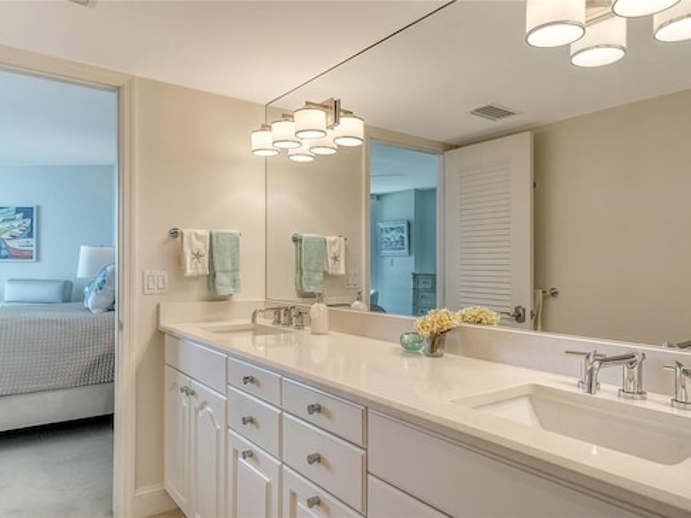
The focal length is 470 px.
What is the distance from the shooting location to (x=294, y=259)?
2.68m

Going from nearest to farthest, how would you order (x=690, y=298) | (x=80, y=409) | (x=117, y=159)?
(x=690, y=298)
(x=117, y=159)
(x=80, y=409)

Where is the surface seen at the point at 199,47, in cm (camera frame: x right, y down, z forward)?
(-62, -90, 205)

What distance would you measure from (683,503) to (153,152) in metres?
2.45

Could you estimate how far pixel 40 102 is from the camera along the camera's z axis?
327 cm

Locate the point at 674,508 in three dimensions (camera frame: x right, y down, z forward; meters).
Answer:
(0.44, 0.33, 0.61)

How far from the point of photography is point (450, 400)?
1.07m

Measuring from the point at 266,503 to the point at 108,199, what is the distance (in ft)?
17.2

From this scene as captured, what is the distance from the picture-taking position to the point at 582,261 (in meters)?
1.41

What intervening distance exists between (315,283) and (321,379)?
1.31 meters

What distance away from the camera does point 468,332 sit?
1.61 m

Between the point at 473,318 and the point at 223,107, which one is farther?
the point at 223,107

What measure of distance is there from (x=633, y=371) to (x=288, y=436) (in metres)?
0.95

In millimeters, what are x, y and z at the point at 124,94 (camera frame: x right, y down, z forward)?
(-1072, -800, 2354)

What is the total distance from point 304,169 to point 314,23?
36.1 inches

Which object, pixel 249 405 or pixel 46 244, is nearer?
pixel 249 405

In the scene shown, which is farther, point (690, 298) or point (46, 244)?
point (46, 244)

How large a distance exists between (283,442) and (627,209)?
120 centimetres

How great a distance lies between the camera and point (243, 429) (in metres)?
1.67

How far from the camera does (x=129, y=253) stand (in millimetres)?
2361

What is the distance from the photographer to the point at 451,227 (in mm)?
1825

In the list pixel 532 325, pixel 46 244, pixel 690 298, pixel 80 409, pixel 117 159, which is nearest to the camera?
pixel 690 298

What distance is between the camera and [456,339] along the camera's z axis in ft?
5.41
